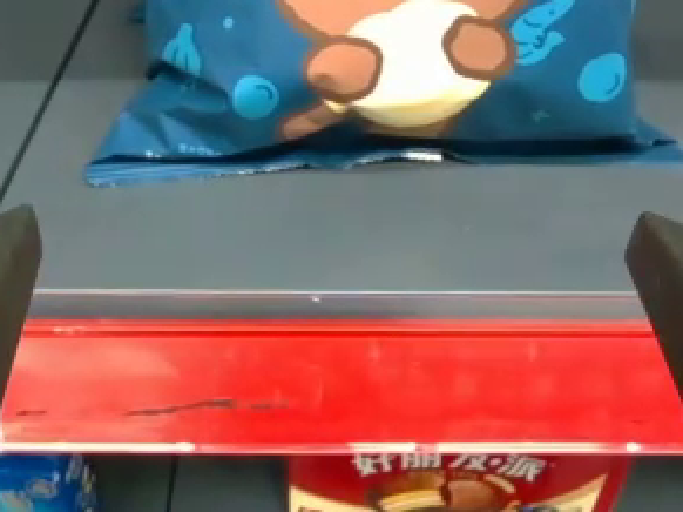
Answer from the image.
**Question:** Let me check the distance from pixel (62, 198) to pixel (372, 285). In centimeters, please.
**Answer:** 11.5

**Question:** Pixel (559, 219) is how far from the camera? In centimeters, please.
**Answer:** 26.7

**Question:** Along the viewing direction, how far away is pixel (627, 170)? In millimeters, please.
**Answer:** 293

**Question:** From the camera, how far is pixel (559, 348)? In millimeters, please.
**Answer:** 237

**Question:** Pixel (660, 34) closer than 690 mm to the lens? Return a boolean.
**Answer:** true

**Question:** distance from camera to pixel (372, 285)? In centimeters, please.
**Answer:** 23.7

